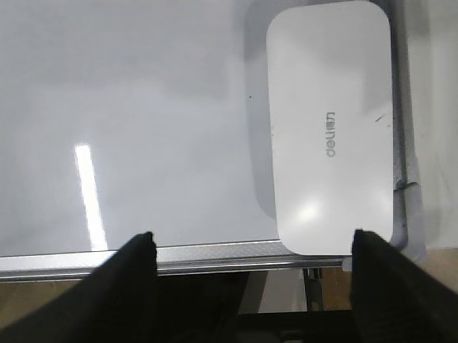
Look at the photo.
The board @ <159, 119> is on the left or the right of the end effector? For alignment with the board @ <159, 119>, the direction of travel is left.
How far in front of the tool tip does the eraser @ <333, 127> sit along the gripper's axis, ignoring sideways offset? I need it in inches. The along-axis distance from the fingertips to the eraser @ <333, 127> works out to 3.9 in.
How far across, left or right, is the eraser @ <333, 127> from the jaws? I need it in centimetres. The lateral move that lines the hand up with the eraser @ <333, 127> is 4.6 cm to the right.
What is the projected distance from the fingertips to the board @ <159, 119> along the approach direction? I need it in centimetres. Projected onto the approach axis, the distance from the fingertips to the board @ <159, 119> comes to 15.1 cm.
